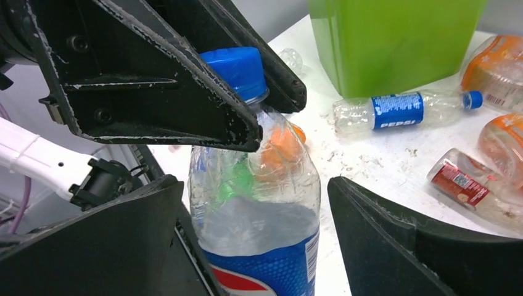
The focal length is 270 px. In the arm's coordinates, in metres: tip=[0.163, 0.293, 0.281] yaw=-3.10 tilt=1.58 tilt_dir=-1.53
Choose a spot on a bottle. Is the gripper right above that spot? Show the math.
Bottle: at (255, 189)
Where the gripper would land: (254, 180)
Offset right in the image ~ 0.011 m
Offset up in the image ~ -0.026 m
Image right, in the arm's axes = (cos(yaw), sin(yaw)) = (cos(-3.10), sin(-3.10)) = (-0.999, -0.042)
Image up, in the arm's axes = (-sin(yaw), cos(yaw)) = (0.042, -0.999)
Move = offset right * image right + offset up * image up = 0.011 * (-0.999, -0.042) + (-0.026) * (0.042, -0.999) = (-0.012, 0.026) m
New position = tip + move = (0.163, 0.293) + (-0.012, 0.026) = (0.151, 0.319) m
Length of the move = sqrt((-0.012)**2 + 0.026**2) = 0.029 m
Lined up (within 0.02 m)? 0.029 >= 0.02, so no
